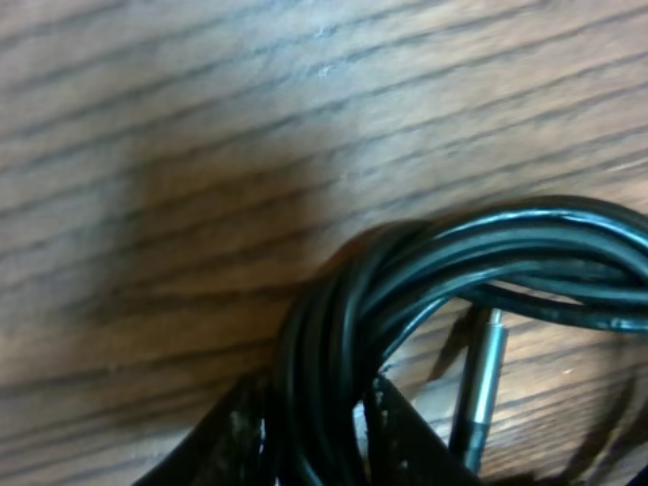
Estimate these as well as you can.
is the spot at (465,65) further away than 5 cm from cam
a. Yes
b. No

a

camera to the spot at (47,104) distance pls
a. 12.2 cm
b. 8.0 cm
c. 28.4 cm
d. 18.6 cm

b

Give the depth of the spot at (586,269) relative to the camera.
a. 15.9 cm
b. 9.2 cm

b

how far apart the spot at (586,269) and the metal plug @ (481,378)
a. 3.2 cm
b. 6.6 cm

a

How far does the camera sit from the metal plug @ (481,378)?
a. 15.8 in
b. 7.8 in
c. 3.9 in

c

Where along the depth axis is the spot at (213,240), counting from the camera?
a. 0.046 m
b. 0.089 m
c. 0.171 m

b

